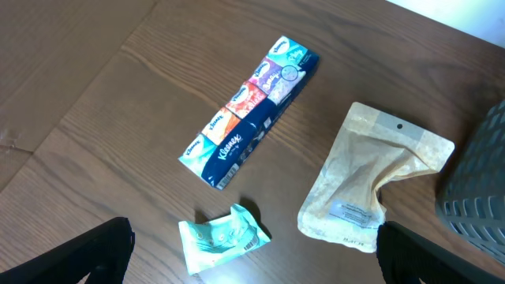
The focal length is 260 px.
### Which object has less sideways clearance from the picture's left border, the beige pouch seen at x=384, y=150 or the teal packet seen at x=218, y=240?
the teal packet

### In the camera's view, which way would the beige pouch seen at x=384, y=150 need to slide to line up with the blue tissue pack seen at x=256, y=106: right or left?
left

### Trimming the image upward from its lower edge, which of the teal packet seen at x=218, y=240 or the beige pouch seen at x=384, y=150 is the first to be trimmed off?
the teal packet

